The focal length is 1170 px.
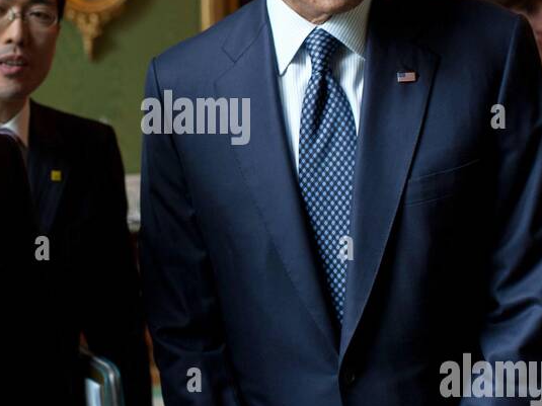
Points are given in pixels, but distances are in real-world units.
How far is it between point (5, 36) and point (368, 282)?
129 cm

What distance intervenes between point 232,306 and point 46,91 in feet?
18.7

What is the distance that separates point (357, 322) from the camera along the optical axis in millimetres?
1901

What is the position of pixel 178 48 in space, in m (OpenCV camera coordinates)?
(-0.17, -0.28, 2.12)

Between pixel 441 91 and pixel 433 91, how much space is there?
1cm

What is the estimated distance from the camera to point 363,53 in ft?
6.55

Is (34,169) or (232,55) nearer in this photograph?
(232,55)

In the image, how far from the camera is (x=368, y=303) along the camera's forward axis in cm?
190

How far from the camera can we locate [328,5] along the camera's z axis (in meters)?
1.90

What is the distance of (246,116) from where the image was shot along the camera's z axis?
199cm

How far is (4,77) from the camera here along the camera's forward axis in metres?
2.77

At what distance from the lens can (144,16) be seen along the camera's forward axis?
7.64 metres

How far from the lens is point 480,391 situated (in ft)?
6.44

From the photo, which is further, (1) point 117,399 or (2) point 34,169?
(2) point 34,169

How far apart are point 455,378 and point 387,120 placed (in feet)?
1.48

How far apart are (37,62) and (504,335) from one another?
1.37 m

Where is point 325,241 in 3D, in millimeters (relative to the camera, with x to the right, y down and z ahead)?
(91, 64, 1965)

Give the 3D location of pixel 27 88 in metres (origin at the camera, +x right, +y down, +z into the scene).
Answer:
(-0.59, -0.28, 2.82)

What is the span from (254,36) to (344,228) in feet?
1.23

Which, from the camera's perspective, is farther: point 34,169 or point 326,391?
point 34,169

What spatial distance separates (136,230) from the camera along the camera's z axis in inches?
262
